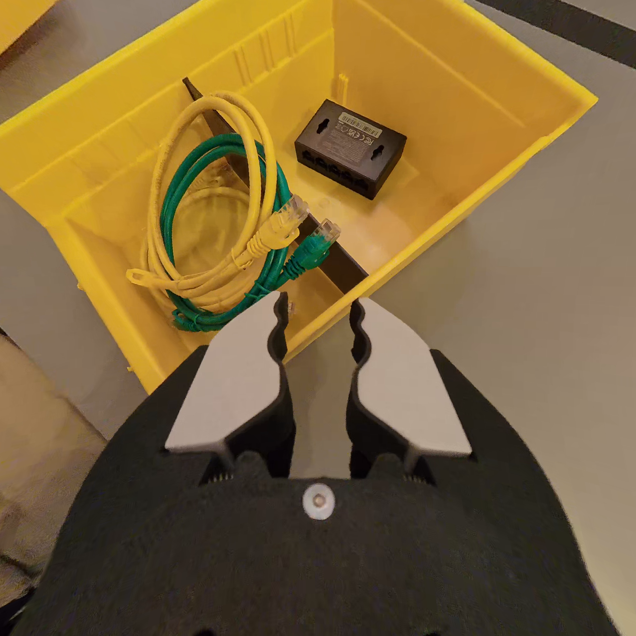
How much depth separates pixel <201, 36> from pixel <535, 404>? Pixel <535, 404> sits 29 millimeters further back.
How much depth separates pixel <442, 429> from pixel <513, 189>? Pixel <513, 189> sits 175 millimeters further back.
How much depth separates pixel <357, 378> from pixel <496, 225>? Pixel <496, 225> sits 155 millimeters further back.
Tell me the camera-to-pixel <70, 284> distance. Estimated at 245 millimeters.
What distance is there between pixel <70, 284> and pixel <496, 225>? approx 388 millimeters
